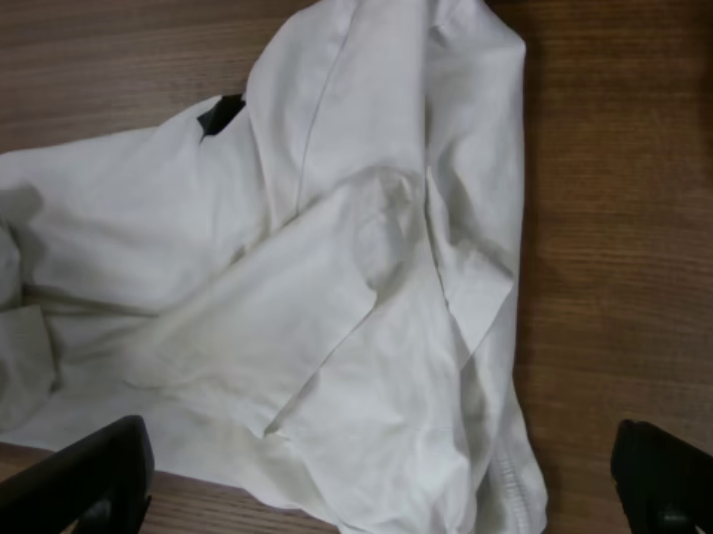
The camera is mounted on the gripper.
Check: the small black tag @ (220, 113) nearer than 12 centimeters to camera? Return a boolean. False
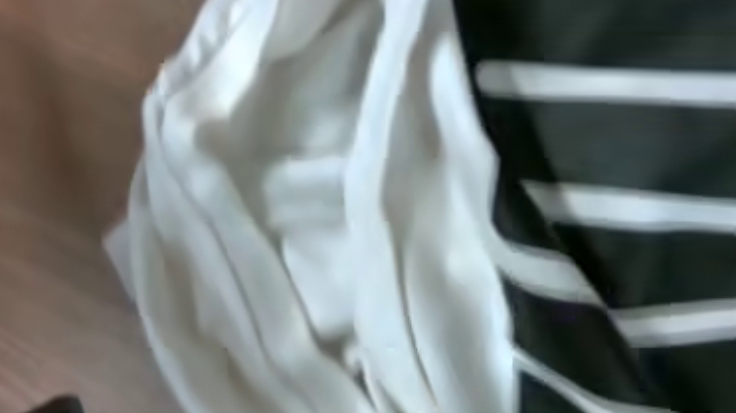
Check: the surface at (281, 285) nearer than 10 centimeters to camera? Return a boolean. False
